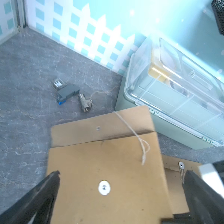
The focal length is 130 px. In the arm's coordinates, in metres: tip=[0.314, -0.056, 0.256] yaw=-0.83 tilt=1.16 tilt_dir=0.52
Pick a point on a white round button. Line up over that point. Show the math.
White round button: pixel (104, 187)
Spot straight below the gripper: (76, 197)
Error right in the picture ≈ 0.040 m
Error up in the picture ≈ 0.013 m
Picture right, in the arm's axes = (cos(yaw), sin(yaw)) = (cos(-0.83), sin(-0.83)) = (0.675, -0.738)
Picture up, in the arm's axes = (-sin(yaw), cos(yaw)) = (0.738, 0.675)
Move = error right · picture right + error up · picture up = 0.040 · (0.675, -0.738) + 0.013 · (0.738, 0.675) = (0.037, -0.021) m
New position = tip + move = (0.314, -0.056) + (0.037, -0.021) = (0.351, -0.077) m
Length of the move = √(0.037² + (-0.021)²) = 0.043 m
Lined up before the move (within 0.02 m)? 0.043 ≥ 0.02, so no
